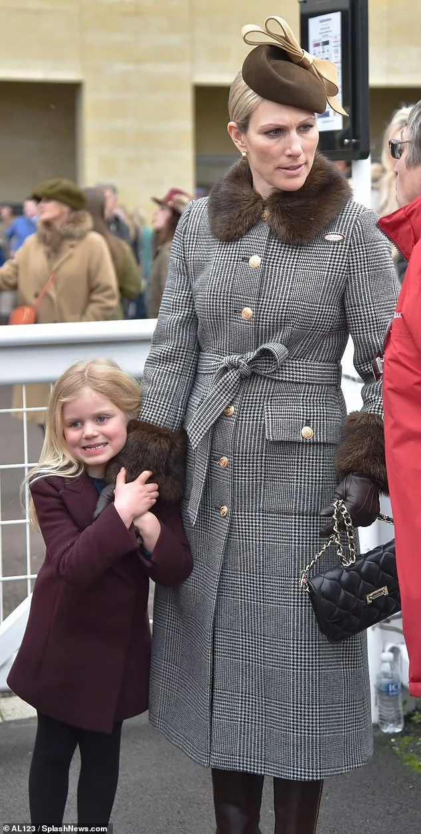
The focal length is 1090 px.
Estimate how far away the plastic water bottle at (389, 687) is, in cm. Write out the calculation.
Edges: (386, 651), (391, 734)
Real size ≈ 27.7 cm
Apparent size = √((391 − 386)² + (734 − 651)²) = 83 px
Depth = focal length × real size ÷ apparent size = 1090 × 27.7 ÷ 83 = 363.8 cm
